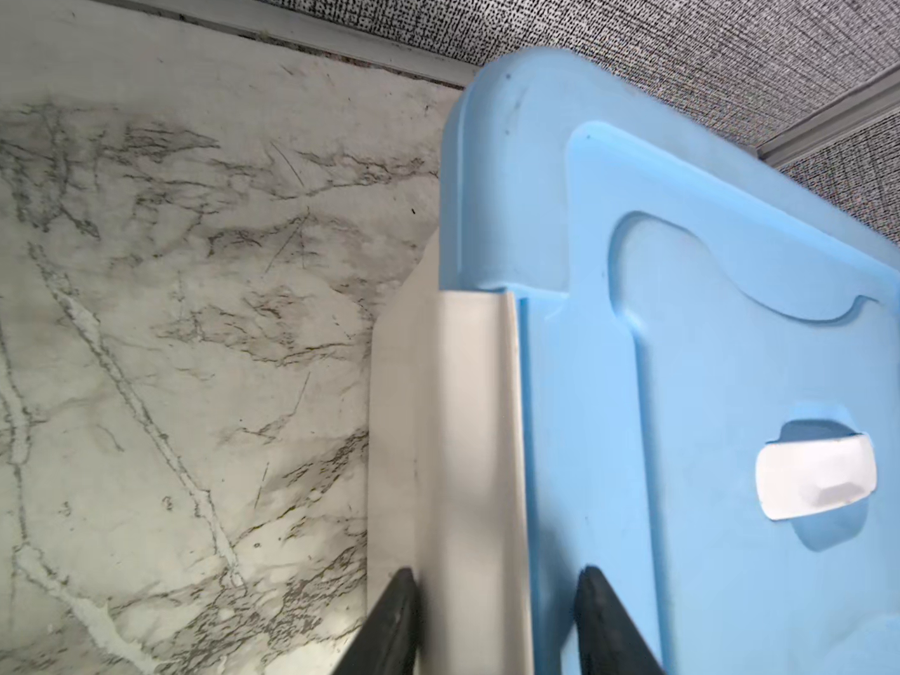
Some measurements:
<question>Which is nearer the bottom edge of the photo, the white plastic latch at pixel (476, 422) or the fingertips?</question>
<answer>the fingertips</answer>
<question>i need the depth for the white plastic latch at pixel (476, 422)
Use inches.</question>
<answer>3.3</answer>
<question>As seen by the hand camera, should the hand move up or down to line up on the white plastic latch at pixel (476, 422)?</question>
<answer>up</answer>
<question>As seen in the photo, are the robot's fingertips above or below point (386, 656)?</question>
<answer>above</answer>
